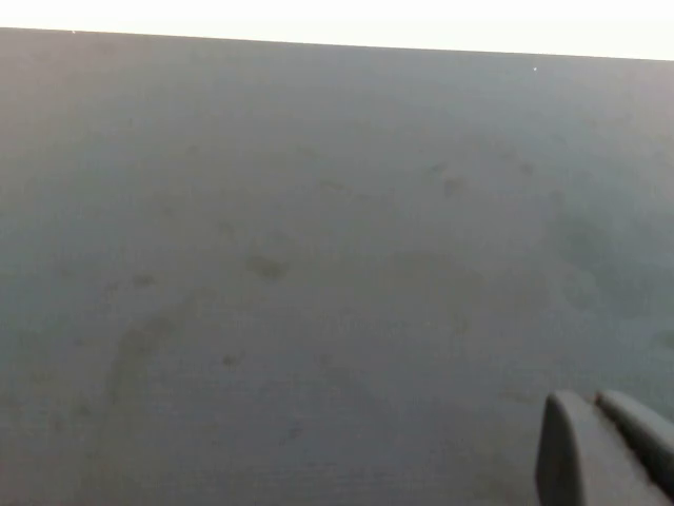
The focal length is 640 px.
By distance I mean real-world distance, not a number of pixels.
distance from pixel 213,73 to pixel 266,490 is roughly 33.8 cm
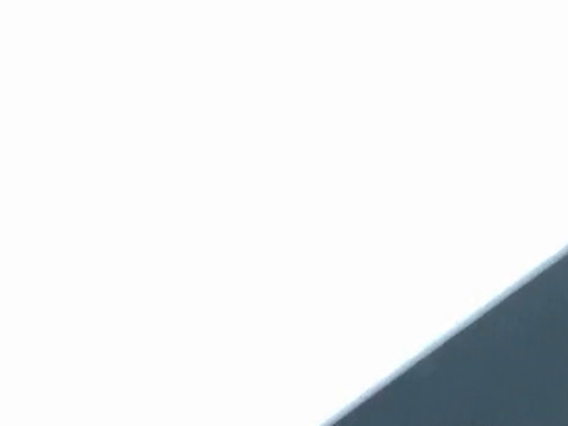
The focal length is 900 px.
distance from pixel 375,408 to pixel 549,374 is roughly 12.4 cm
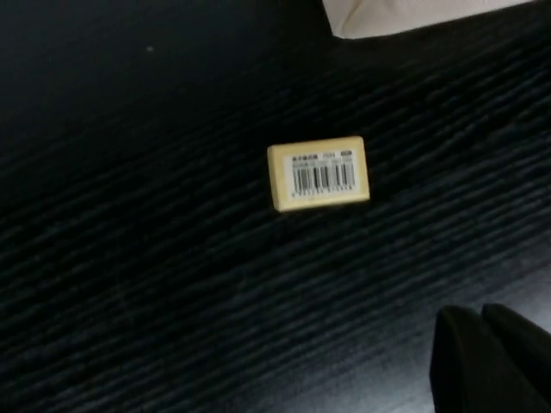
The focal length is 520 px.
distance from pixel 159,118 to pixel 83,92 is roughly 3.0 cm
